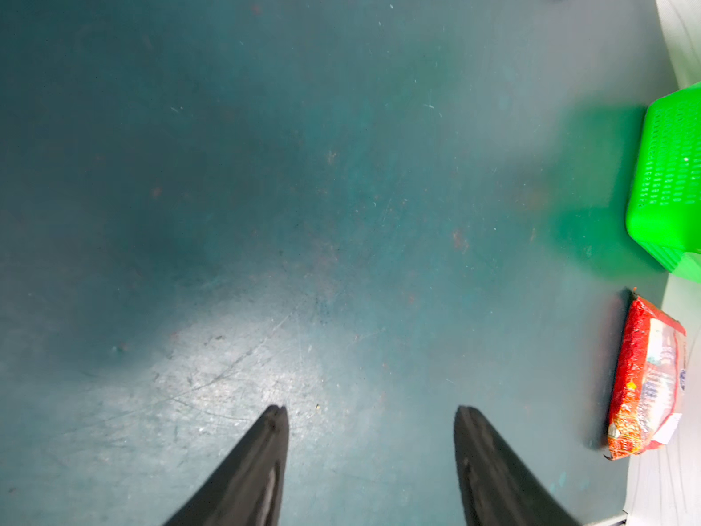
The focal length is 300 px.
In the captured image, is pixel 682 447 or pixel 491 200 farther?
pixel 682 447

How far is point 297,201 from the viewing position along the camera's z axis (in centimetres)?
16.2

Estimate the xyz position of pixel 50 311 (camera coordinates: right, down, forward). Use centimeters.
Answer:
(-11.2, 1.7, 12.2)

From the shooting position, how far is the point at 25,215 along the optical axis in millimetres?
116

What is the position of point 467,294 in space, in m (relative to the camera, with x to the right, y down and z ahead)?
(0.095, 0.024, 0.234)

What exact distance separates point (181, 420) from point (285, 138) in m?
0.136

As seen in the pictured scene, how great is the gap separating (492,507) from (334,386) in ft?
0.404

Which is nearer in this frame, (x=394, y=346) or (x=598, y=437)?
(x=394, y=346)

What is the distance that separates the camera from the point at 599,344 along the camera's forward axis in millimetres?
373

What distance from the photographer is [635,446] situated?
385 millimetres

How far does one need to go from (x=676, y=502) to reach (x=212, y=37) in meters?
0.857

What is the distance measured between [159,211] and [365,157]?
108 millimetres

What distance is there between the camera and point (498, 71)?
22.9 cm

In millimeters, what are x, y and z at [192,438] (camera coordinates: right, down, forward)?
(-74, 78, 149)

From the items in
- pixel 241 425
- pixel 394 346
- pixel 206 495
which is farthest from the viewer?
pixel 394 346

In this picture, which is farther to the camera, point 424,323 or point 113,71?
point 424,323

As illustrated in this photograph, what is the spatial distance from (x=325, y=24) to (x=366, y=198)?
0.089m

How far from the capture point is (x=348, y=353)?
18.6 centimetres

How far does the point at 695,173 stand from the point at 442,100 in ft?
1.195

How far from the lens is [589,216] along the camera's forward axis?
328mm

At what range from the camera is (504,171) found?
0.243 meters

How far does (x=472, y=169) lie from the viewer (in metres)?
0.224

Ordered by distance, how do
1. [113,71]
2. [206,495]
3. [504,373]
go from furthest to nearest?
[504,373] > [113,71] > [206,495]
